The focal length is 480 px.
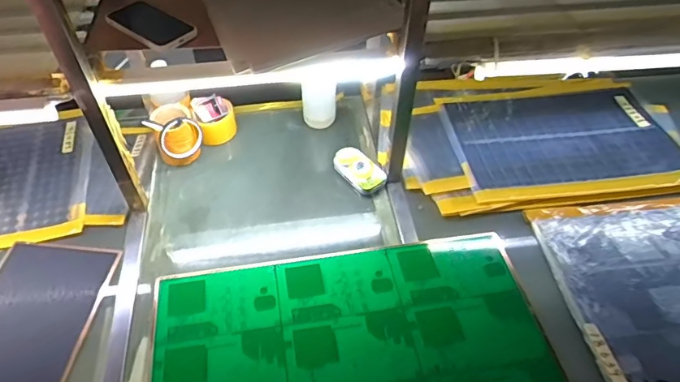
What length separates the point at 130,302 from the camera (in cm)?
79.9

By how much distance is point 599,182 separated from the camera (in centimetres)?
107.7

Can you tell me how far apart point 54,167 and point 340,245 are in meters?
0.622

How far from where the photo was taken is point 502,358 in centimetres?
77.1

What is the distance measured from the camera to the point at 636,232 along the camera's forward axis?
97.8 centimetres

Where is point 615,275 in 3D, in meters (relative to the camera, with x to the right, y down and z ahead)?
(0.493, 0.151, 0.898)

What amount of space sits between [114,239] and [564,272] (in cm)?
82.0

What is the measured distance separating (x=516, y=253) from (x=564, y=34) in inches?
16.00

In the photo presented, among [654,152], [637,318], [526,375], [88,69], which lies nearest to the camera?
[88,69]

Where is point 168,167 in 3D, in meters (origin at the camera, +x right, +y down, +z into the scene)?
(-0.372, -0.051, 1.021)

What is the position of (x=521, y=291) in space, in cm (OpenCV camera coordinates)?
(31.5, 17.5, 86.2)

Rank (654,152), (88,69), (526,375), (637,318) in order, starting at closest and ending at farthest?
(88,69) < (526,375) < (637,318) < (654,152)

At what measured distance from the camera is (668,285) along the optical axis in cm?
89.4

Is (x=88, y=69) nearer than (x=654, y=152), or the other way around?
(x=88, y=69)

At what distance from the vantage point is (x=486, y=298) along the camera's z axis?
845mm

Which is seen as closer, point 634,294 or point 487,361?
point 487,361

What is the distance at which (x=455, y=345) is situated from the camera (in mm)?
778

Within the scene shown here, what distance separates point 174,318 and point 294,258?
0.232 m

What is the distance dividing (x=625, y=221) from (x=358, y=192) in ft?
1.744

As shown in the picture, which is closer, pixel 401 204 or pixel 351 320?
pixel 351 320

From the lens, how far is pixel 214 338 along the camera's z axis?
30.09 inches

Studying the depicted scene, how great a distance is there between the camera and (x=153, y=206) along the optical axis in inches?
36.47

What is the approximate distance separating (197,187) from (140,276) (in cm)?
27.5
